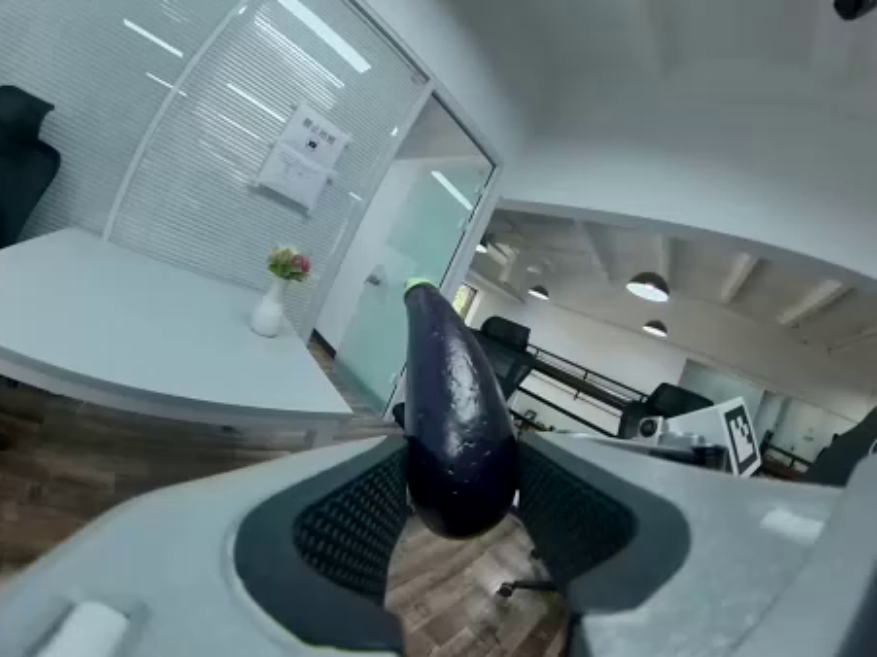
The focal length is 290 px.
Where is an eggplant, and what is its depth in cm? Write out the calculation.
Location: (454, 411)
Edge pixels: (404, 411), (505, 407)
Size in the image = sqrt((505 - 404)^2 + (411 - 407)^2) = 101 px
Actual size: about 4.2 cm
Distance = focal length * actual size / size in the image = 290 * 4.2 / 101 = 12.1 cm
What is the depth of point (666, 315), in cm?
579.2
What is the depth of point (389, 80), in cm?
152.3
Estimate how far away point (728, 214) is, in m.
1.455
